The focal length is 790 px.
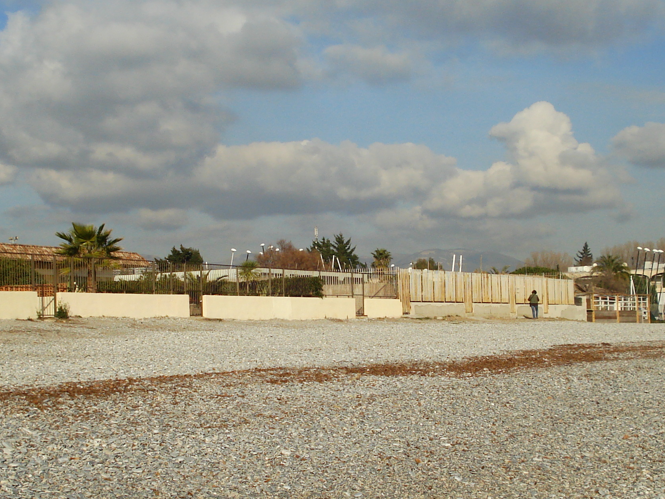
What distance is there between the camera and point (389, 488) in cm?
726

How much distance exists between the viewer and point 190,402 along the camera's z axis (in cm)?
1084

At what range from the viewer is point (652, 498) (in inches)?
279

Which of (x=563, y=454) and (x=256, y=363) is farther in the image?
(x=256, y=363)

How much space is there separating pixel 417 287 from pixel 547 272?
1562 inches

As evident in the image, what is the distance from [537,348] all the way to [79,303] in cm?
1652

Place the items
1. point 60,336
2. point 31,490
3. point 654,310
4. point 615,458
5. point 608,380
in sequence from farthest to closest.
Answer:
point 654,310, point 60,336, point 608,380, point 615,458, point 31,490

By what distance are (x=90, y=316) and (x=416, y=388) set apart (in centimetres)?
1919

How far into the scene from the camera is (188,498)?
6733 mm

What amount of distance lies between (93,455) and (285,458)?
6.37ft

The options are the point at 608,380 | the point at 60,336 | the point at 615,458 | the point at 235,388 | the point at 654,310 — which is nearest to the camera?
the point at 615,458

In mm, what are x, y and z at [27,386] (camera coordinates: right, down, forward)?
(-4676, 2111, 11949)

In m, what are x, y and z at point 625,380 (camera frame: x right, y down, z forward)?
(5.57, 2.50, 15.06)

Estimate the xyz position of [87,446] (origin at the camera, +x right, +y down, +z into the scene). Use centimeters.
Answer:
(-259, 208, 822)

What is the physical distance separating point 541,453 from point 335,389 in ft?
14.8

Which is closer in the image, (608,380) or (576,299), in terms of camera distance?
(608,380)

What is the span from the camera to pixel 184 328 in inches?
1045

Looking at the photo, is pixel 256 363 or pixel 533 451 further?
pixel 256 363

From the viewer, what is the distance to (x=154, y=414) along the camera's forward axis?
995 centimetres

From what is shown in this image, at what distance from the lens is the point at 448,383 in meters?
13.8

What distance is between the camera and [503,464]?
820 centimetres

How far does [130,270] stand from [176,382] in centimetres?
2079

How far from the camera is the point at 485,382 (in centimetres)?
1408
